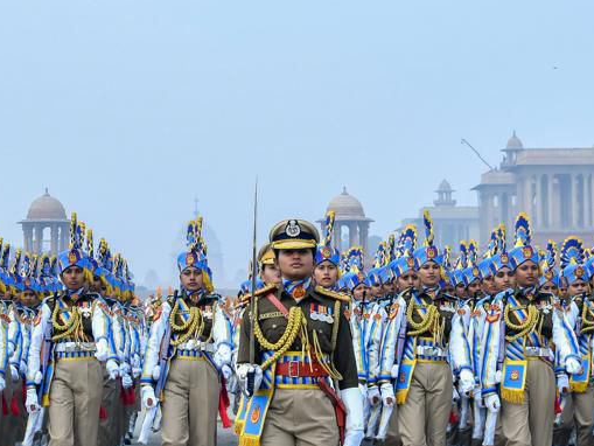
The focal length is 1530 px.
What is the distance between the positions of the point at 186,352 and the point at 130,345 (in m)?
3.00

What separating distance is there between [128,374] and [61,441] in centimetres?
158

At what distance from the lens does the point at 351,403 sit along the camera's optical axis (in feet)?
28.4

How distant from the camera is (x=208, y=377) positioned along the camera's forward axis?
1324 cm

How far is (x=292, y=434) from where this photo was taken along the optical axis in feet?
28.1

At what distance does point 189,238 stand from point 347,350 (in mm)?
5551

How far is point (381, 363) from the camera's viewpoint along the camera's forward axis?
13188 millimetres

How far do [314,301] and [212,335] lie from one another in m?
4.36

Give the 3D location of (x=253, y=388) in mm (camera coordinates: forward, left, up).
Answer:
(8590, 243, -923)

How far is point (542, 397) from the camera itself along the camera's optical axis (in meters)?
12.8

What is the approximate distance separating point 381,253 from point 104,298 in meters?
5.41

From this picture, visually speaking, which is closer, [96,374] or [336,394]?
[336,394]

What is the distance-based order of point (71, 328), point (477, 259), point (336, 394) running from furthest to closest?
point (477, 259) > point (71, 328) > point (336, 394)

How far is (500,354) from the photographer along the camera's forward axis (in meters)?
12.9

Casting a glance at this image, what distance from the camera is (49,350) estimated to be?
12948 millimetres

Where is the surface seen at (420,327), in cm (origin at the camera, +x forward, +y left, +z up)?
(1304, -105, -88)

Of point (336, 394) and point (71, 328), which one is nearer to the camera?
point (336, 394)

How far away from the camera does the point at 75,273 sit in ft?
42.5

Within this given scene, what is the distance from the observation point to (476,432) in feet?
46.8

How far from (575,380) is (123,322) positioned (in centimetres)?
450

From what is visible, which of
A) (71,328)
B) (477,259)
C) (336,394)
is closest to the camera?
(336,394)

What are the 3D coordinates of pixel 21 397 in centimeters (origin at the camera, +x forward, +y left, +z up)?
(1588, 286, -181)

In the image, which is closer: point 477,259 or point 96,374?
point 96,374
